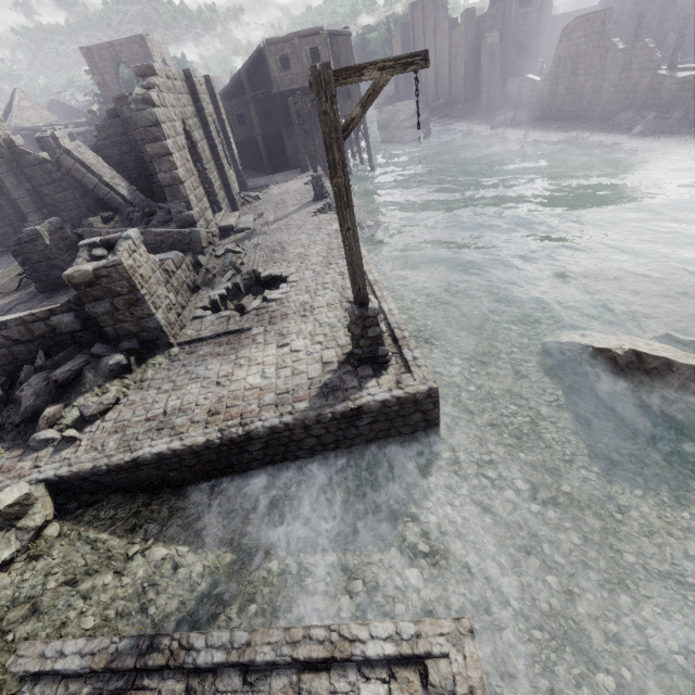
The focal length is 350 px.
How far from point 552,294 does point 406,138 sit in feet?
137

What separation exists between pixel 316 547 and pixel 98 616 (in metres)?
3.15

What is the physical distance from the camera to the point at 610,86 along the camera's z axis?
26.7 metres

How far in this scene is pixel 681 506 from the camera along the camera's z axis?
578cm

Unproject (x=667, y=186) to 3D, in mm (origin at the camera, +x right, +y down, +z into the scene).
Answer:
(16149, -8143, 17547)

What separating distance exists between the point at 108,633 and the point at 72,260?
41.0 feet

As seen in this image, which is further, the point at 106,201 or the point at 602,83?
the point at 602,83

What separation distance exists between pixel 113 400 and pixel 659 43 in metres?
52.4

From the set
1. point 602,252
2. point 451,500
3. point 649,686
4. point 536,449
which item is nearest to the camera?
point 649,686

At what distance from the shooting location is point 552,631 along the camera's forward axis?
468 centimetres

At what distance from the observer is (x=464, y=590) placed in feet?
16.9

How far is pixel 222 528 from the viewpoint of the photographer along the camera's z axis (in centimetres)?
600

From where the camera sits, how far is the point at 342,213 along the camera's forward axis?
18.1ft

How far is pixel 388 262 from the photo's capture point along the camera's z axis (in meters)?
14.8

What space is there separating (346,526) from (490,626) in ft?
7.94

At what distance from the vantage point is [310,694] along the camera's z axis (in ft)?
12.3

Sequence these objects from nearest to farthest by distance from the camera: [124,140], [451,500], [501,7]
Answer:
[451,500], [124,140], [501,7]

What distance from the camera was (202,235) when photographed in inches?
487

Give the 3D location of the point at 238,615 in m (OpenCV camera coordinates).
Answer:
(-1.57, 3.86, 5.01)

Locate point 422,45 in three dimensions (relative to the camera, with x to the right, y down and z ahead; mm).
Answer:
(11341, -45447, 52219)

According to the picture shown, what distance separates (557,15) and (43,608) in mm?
64032

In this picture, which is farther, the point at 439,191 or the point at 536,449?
the point at 439,191

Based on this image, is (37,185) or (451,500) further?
(37,185)
